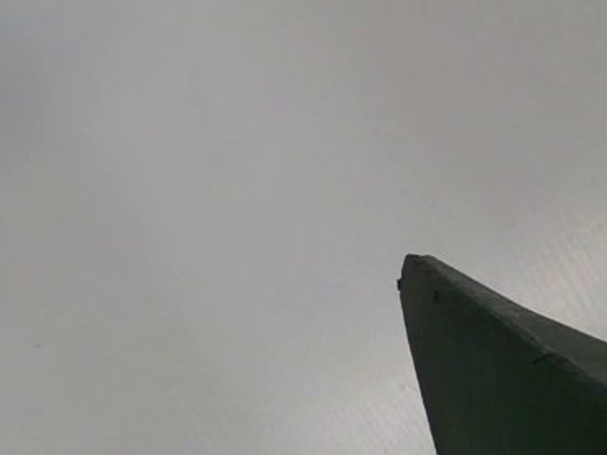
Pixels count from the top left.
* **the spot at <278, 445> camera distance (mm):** 332
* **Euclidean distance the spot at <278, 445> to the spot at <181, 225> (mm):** 110
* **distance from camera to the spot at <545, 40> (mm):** 358
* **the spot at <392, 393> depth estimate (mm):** 344
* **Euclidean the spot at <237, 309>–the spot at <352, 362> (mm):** 59
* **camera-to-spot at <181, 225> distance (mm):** 321
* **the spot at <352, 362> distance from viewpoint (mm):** 339
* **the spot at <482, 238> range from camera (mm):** 353
